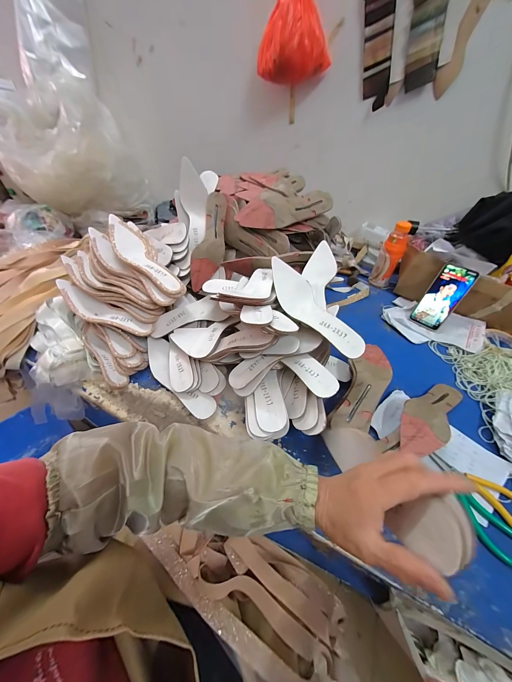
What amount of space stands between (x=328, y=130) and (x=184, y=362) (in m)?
0.900

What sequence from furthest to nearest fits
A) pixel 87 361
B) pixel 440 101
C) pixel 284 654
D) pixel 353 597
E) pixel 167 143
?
pixel 167 143 → pixel 353 597 → pixel 440 101 → pixel 87 361 → pixel 284 654

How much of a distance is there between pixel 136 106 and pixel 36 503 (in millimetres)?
1459

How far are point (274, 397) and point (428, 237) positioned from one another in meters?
0.730

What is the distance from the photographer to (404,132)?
2.307 ft

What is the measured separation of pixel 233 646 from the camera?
30.7cm

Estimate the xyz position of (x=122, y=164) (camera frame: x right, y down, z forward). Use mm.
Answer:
(-532, -706, 913)

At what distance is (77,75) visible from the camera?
89.3 centimetres

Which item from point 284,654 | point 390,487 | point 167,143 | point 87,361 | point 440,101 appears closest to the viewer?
point 390,487

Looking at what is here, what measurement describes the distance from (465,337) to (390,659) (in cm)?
88.8

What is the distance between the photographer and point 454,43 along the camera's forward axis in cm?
56.1

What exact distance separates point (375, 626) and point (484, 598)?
68.5 centimetres

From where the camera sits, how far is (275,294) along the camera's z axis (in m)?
0.450

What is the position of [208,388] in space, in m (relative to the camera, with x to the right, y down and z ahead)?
(-0.097, 0.098, 0.466)

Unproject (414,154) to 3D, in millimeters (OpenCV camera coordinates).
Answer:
(501, -592, 726)

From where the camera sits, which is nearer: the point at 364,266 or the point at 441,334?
the point at 441,334

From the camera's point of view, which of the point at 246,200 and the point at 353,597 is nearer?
the point at 246,200

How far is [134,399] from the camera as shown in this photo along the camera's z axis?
19.29 inches

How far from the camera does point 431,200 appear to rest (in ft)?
2.487

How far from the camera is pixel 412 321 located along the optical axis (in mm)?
652

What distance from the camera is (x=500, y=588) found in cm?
30.1

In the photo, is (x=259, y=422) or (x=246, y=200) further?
(x=246, y=200)

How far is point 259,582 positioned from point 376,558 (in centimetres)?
27.0
